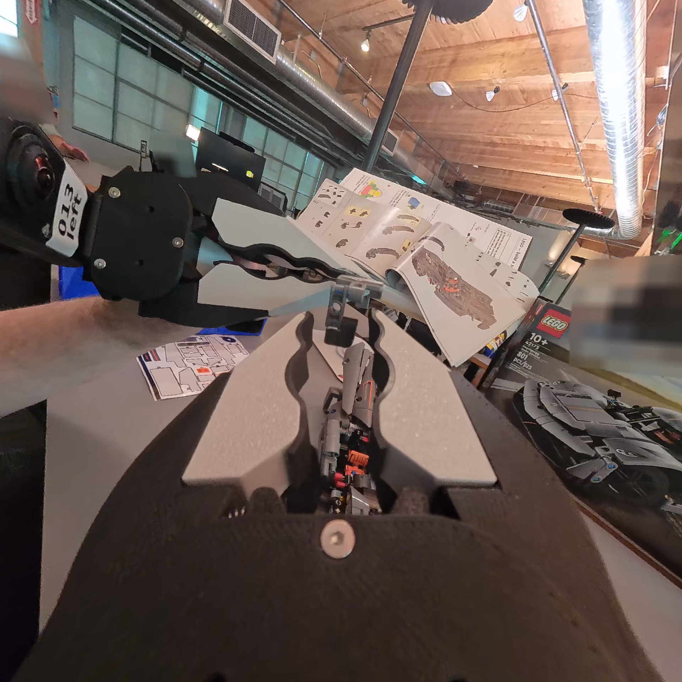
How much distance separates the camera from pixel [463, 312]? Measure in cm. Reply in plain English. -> Looking through the camera, pixel [463, 312] is about 51.2 cm away.
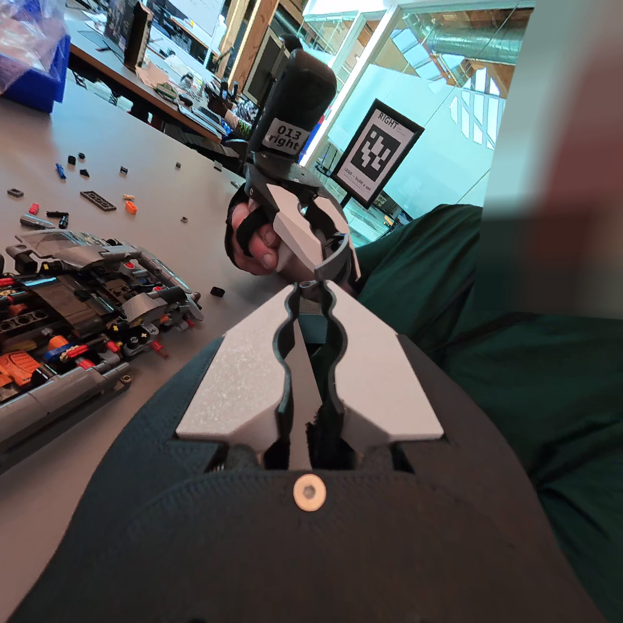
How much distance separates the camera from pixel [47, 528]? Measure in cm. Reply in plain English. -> Looking through the camera, pixel [47, 528] is about 13.1 cm away.
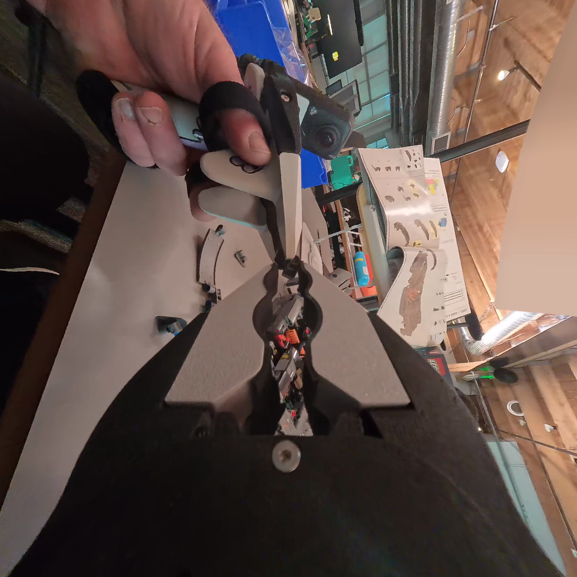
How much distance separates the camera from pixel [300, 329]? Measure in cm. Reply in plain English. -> Looking through the camera, pixel [300, 329] is about 36.2 cm away.
